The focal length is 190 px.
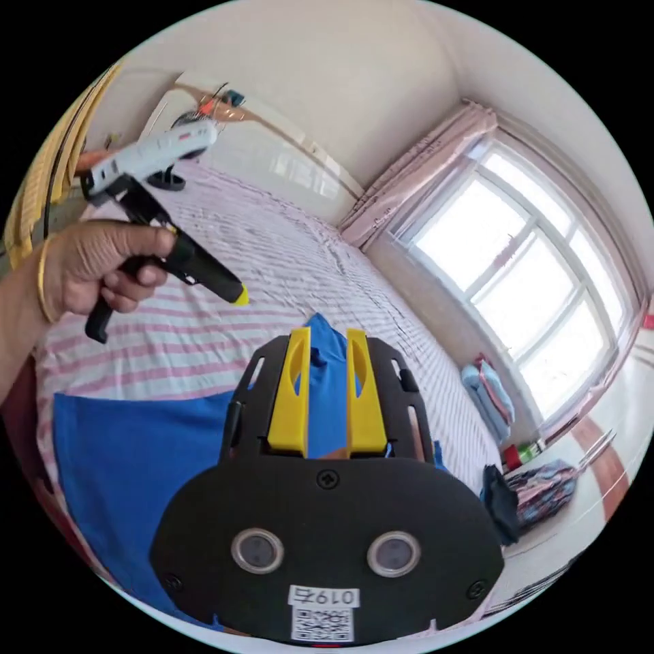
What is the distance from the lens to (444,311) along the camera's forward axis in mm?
2095

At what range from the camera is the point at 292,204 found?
5.772ft

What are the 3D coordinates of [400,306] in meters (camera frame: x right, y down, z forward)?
(0.702, -0.242, 1.793)

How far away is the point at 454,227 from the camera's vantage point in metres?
2.211

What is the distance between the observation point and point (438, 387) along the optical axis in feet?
3.361

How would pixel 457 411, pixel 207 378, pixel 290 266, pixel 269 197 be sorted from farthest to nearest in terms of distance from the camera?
pixel 269 197, pixel 457 411, pixel 290 266, pixel 207 378

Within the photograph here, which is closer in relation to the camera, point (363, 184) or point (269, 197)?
point (269, 197)

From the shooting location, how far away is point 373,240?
2533mm

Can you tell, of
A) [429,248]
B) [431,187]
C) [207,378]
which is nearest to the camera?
[207,378]

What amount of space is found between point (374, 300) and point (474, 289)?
6.156 ft

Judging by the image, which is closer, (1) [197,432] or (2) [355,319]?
(1) [197,432]

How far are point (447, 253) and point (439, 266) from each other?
243 mm

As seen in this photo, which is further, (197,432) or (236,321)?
(236,321)

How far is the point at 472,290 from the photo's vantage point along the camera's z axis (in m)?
2.148

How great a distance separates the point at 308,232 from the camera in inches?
59.48

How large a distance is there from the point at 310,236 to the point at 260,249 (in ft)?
2.697

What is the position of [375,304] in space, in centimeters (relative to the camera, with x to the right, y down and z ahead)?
(32.4, -19.2, 131.2)

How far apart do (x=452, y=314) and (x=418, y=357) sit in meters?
1.356

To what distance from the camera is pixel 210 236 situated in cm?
59.8

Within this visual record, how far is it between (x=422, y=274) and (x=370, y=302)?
140.8cm

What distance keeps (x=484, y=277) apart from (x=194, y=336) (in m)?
3.036

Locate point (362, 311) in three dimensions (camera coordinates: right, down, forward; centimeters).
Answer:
(18.3, -11.0, 104.2)

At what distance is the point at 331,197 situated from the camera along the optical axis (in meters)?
2.027
